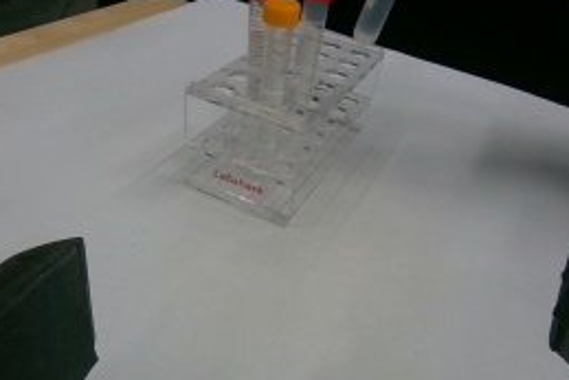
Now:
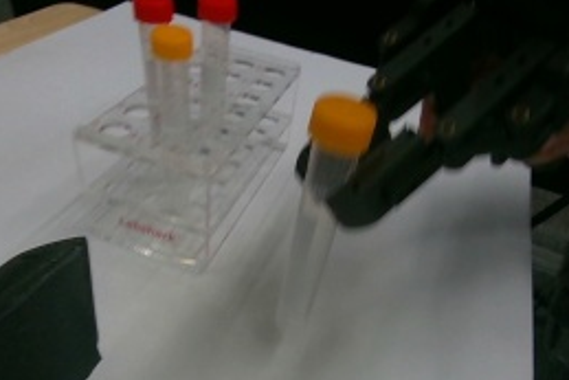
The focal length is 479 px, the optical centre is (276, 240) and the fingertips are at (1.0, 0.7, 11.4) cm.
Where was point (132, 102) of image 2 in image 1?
[234, 68]
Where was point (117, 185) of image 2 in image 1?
[215, 141]
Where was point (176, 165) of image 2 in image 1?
[276, 119]
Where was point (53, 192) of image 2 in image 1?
[153, 147]
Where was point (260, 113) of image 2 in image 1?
[346, 87]
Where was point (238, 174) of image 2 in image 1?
[321, 143]
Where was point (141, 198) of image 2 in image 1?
[235, 154]
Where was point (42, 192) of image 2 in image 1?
[144, 146]
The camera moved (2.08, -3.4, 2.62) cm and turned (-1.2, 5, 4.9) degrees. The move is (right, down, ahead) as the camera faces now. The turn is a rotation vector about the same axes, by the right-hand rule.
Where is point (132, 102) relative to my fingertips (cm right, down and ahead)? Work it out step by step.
Match in image 1: (234, 68)
Lens distortion: small
With the camera's turn undone = (234, 68) rotated by (1.2, -5, -4.9) degrees = (176, 60)
Shift in x = 176 − 132 = 44 px
Pixels from centre = 176 − 276 = -100 px
Depth = (focal length × move right − pixels from centre × move ahead) ÷ shift = (479 × 2.08 − (-100) × 2.62) ÷ 44 = (996.32 − (-262)) ÷ 44 = 1258.32 ÷ 44 = 28.6 cm
Right of the camera = (x − centre x) × depth ÷ focal length = (132 − 276) × 28.6 ÷ 479 = -8.6 cm
Down from the camera = (y − centre y) × depth ÷ focal length = (102 − 240) × 28.6 ÷ 479 = -8.2 cm
Offset = (right, down, depth) − fingertips = (-8.6, -8.2, 28.6) − (1.0, 0.7, 11.4) = (-9.6, -8.9, 17.2) cm
Is that point where the fingertips would close? no
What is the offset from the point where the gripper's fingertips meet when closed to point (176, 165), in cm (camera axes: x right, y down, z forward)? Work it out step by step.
Match in image 1: (276, 119)
Lens distortion: small
With the camera's turn undone = (276, 119) rotated by (1.2, -5, -4.9) degrees = (223, 110)
Shift in y = 110 − 165 = -55 px
Pixels from centre = 110 − 240 = -130 px
Depth = (focal length × move down − pixels from centre × move ahead) ÷ shift = (479 × (-3.4) − (-130) × 2.62) ÷ (-55) = (-1628.6 − (-340.6)) ÷ (-55) = -1288 ÷ (-55) = 23.4 cm
Right of the camera = (x − centre x) × depth ÷ focal length = (176 − 276) × 23.4 ÷ 479 = -4.9 cm
Down from the camera = (y − centre y) × depth ÷ focal length = (165 − 240) × 23.4 ÷ 479 = -3.7 cm
Offset = (right, down, depth) − fingertips = (-4.9, -3.7, 23.4) − (1.0, 0.7, 11.4) = (-5.9, -4.4, 12.0) cm
Is that point where the fingertips would close? no
